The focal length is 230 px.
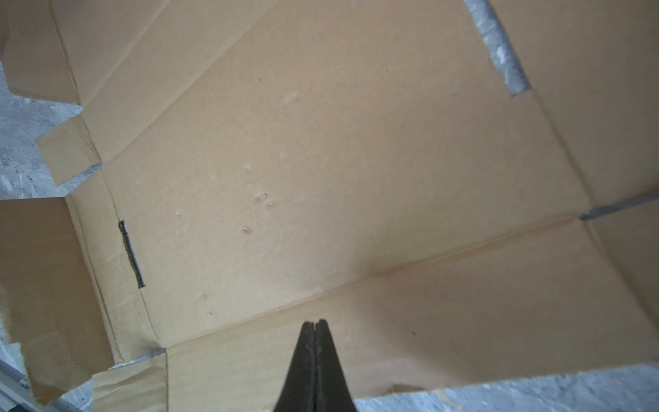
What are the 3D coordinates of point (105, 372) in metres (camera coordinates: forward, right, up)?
(0.224, -0.203, -0.156)

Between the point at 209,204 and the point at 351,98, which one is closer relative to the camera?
the point at 351,98

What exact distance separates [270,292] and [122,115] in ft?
0.60

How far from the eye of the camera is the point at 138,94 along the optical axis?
0.18m

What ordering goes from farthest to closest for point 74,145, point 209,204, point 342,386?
1. point 74,145
2. point 209,204
3. point 342,386

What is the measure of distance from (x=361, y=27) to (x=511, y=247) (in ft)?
0.39

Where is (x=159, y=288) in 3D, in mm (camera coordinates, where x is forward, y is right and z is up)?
(189, -126, -67)

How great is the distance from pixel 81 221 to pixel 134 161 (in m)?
0.10

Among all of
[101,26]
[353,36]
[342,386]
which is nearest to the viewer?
[342,386]

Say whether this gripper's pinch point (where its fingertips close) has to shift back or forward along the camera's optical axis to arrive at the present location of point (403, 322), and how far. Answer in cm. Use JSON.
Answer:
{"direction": "forward", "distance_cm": 2.6}

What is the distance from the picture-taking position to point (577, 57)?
89 mm

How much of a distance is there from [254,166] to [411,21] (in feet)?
0.36

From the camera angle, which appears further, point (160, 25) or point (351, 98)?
point (160, 25)

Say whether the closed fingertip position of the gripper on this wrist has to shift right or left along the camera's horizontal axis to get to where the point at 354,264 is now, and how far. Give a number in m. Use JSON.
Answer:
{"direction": "right", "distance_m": 0.023}

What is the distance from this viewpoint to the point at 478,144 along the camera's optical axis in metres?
0.10

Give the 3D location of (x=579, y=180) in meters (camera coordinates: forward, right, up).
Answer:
(0.091, 0.105, 0.008)

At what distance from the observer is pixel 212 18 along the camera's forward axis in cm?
15.0

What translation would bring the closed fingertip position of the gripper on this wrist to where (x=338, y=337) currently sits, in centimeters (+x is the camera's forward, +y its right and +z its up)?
(3.8, 1.6, -2.3)

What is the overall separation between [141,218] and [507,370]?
0.25 meters

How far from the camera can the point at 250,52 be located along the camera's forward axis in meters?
0.14

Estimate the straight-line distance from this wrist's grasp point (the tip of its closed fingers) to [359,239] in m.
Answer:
0.05

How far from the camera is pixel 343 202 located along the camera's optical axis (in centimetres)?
12.6

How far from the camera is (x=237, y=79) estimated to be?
146 mm

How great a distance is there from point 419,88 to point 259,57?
9.4 cm

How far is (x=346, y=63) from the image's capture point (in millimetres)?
120

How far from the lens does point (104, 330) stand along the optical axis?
221 millimetres
